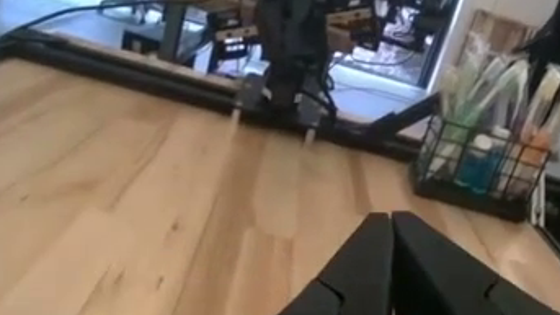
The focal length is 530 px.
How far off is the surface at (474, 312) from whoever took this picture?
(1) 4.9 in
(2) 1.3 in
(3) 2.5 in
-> 3
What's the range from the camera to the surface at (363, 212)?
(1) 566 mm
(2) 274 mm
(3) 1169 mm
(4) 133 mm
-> 1
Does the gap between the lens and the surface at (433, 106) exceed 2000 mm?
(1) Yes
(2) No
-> 2
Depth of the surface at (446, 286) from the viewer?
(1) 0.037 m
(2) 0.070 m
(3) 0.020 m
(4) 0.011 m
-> 2
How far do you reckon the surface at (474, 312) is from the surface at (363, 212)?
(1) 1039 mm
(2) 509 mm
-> 2
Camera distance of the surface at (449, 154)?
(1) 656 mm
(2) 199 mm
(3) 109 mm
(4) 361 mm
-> 1
